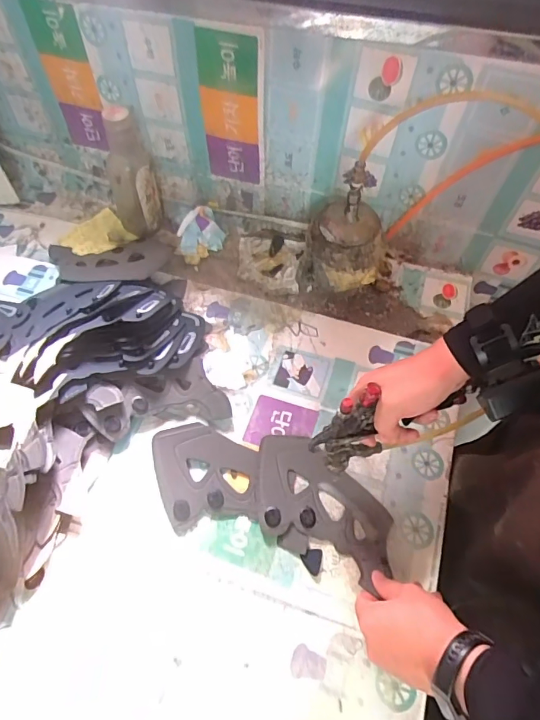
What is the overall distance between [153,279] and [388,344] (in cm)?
39.2

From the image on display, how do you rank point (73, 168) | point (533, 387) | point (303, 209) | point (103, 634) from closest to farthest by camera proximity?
point (533, 387)
point (103, 634)
point (303, 209)
point (73, 168)

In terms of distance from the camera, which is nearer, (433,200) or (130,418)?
(130,418)

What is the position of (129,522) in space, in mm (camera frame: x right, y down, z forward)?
(-171, 197, 553)

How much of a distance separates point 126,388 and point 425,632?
1.454 ft

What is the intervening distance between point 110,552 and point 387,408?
0.37 meters

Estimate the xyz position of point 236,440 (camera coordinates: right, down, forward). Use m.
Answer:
(-0.045, 0.107, 0.599)

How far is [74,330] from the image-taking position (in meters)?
0.61

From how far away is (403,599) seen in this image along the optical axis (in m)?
0.43

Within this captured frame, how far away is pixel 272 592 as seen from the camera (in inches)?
20.10

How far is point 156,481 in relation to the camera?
57.2 centimetres

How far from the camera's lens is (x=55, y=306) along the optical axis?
68.1 cm

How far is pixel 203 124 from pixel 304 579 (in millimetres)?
649

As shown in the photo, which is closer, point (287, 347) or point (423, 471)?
point (423, 471)

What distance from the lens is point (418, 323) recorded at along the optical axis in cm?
69.5

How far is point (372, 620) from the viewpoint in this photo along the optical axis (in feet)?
1.42

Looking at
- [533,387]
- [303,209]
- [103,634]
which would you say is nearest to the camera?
[533,387]

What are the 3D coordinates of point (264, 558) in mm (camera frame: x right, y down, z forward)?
(-6, 231, 528)

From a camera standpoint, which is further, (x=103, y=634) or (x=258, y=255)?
(x=258, y=255)

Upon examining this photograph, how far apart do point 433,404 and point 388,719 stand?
0.32 meters

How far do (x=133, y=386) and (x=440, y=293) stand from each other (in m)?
0.49

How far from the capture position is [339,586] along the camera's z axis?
20.12 inches

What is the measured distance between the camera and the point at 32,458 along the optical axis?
531mm
